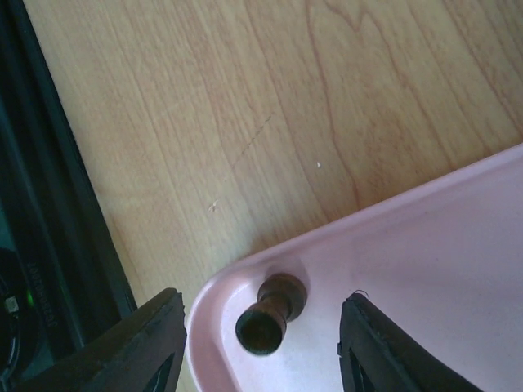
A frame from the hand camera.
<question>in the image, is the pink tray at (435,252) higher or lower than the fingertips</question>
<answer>In the image, the pink tray at (435,252) appears higher than the fingertips.</answer>
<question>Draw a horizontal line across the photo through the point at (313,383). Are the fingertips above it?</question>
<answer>Yes.</answer>
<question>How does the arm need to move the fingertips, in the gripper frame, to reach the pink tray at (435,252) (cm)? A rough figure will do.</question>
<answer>Looks like 5cm right, 1cm up and 1cm forward.</answer>
